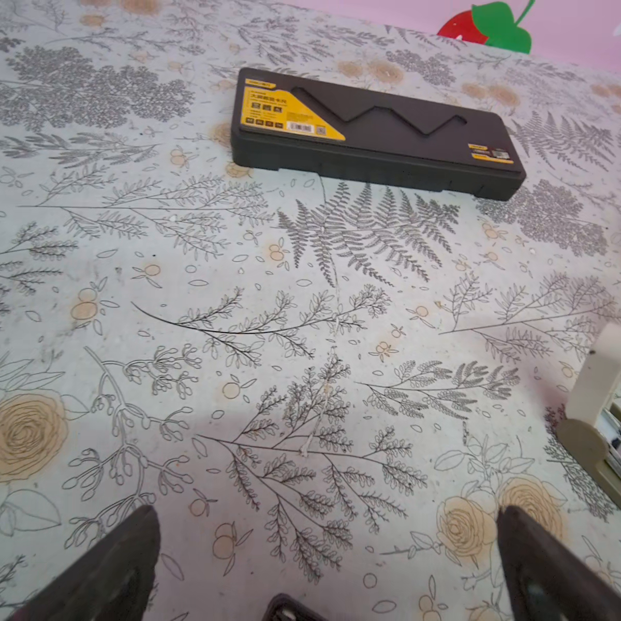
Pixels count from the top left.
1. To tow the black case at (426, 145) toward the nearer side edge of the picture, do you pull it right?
Yes
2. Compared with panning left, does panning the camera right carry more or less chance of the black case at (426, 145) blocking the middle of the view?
More
